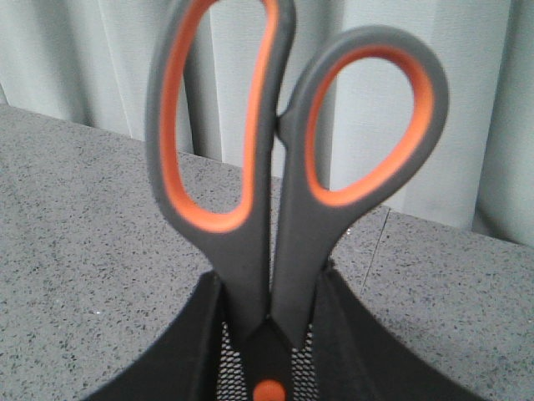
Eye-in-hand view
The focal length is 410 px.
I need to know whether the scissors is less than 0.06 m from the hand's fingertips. yes
